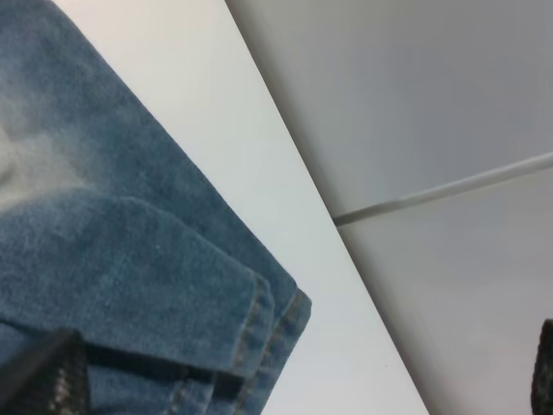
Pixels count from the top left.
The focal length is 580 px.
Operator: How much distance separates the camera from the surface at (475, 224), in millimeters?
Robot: 326mm.
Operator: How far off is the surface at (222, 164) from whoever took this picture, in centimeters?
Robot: Looks like 33.5cm.
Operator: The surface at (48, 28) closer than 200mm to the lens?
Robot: no
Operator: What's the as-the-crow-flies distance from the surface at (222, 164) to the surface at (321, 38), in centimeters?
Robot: 9.3cm
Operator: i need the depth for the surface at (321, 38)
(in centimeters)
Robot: Depth: 33.9cm.
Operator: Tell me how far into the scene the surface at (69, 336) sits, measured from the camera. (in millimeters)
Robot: Looks like 114mm.
